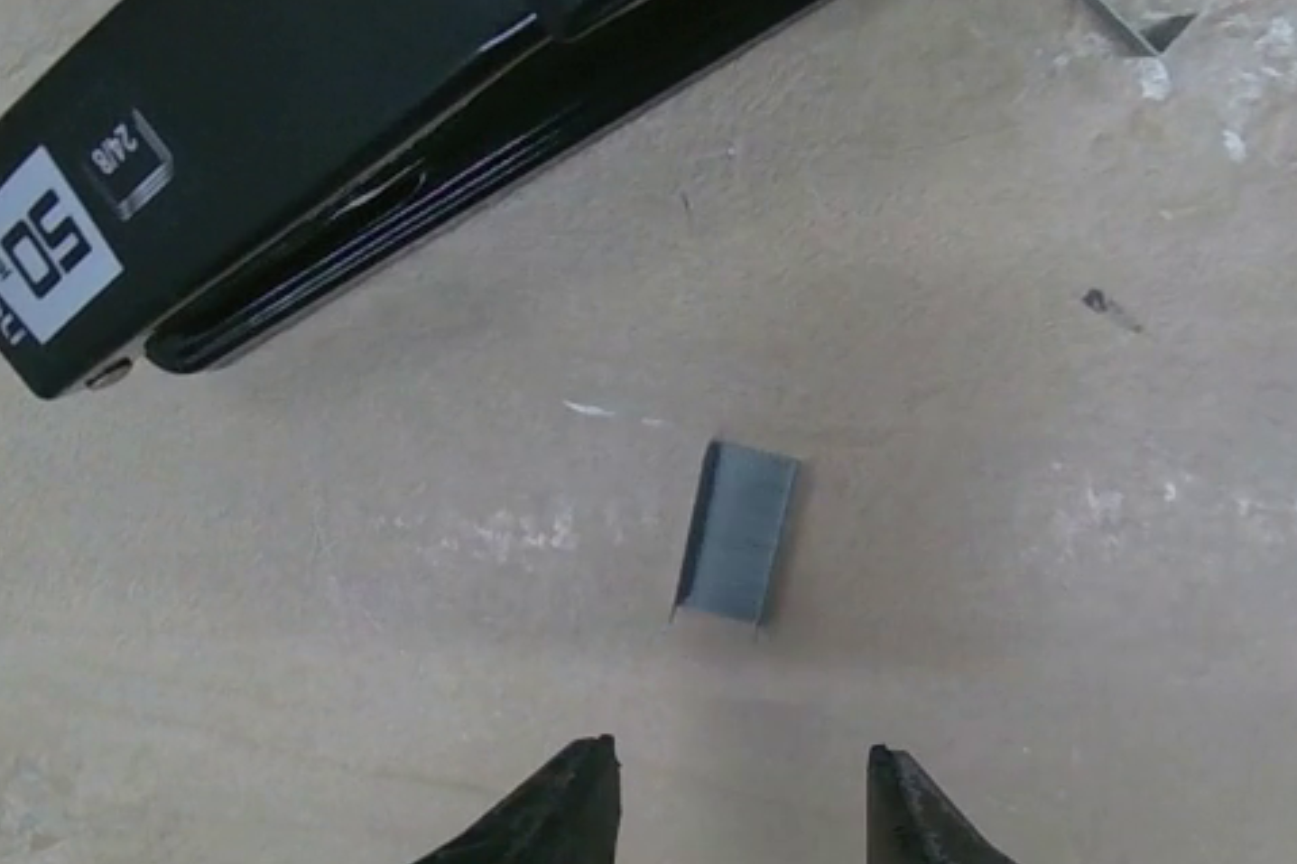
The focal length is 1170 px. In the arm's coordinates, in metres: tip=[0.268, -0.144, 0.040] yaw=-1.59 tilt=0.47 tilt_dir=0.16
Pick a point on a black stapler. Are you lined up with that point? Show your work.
Black stapler: pixel (342, 123)
Where the gripper would land: (765, 667)
Gap right in the image ≈ -0.033 m
Gap up in the image ≈ 0.076 m
Image right, in the arm's axes = (cos(yaw), sin(yaw)) = (cos(-1.59), sin(-1.59)) = (-0.019, -1.000)
Image up, in the arm's axes = (-sin(yaw), cos(yaw)) = (1.000, -0.019)
Move = gap right × image right + gap up × image up = -0.033 × (-0.019, -1.000) + 0.076 × (1.000, -0.019) = (0.077, 0.032) m
Target = tip + move = (0.268, -0.144) + (0.077, 0.032) = (0.345, -0.112) m
Length of the move = √(0.077² + 0.032²) = 0.083 m
Lined up (within 0.02 m)? 0.083 ≥ 0.02, so no
